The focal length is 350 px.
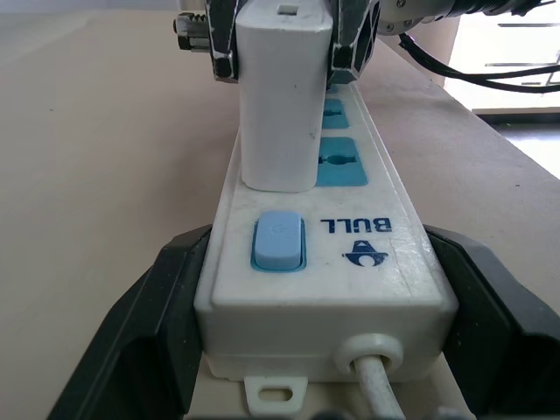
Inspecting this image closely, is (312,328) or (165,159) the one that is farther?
(165,159)

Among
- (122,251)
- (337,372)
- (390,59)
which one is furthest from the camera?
(390,59)

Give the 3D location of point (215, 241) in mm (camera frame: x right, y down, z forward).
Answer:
(-17, 8, 88)

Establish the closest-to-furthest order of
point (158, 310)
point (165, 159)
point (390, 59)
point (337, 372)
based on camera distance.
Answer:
point (158, 310)
point (337, 372)
point (165, 159)
point (390, 59)

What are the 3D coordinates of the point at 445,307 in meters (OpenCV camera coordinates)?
(0.035, 0.021, 0.073)

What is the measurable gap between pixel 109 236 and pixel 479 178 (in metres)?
0.17

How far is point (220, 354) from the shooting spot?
0.08m

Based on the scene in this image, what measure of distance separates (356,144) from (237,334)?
7.9 centimetres

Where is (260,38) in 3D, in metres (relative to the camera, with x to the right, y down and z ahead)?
(-0.005, -0.040, 0.079)

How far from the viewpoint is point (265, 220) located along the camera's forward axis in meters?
0.09

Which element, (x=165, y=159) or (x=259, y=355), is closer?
(x=259, y=355)

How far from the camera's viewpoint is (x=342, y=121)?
0.473 ft

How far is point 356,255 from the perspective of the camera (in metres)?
0.08

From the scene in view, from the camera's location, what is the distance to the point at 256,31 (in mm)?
78

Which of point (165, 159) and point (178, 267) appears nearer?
point (178, 267)

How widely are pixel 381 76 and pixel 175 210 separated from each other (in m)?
0.24

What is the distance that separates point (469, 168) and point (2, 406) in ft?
0.67

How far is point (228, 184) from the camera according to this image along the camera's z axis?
107 millimetres

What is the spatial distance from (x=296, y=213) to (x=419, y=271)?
1.30 inches

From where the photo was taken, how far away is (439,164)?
0.596 feet

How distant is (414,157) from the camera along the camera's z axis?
0.19 metres

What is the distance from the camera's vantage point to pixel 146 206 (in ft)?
0.48

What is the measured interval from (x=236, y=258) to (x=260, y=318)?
0.01 meters
